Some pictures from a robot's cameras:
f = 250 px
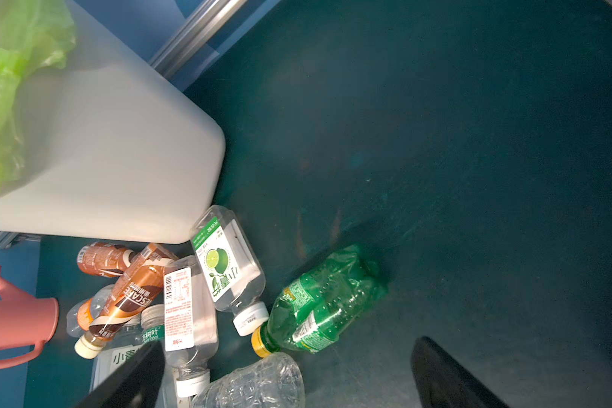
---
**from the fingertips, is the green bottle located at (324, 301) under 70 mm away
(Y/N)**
N

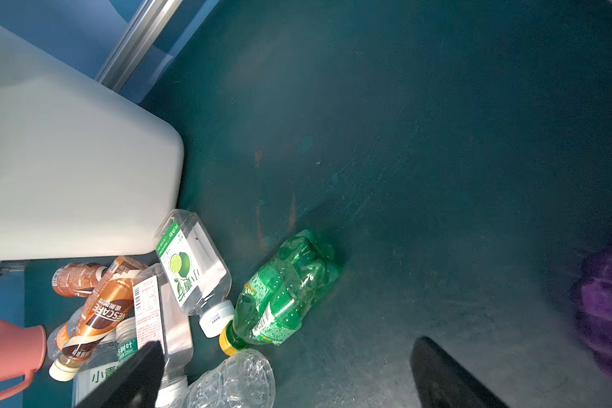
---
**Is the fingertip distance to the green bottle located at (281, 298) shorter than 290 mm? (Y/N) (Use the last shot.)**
Y

